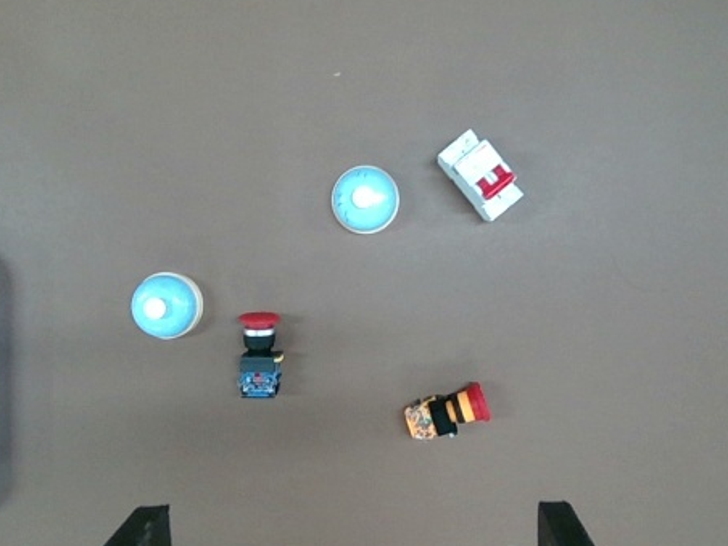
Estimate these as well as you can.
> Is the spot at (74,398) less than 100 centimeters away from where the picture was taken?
Yes
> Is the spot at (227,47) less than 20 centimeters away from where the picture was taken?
No
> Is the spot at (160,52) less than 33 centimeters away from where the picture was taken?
No
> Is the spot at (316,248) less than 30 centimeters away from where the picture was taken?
No
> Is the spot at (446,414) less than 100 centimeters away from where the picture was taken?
Yes
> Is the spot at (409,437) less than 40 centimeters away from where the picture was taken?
No
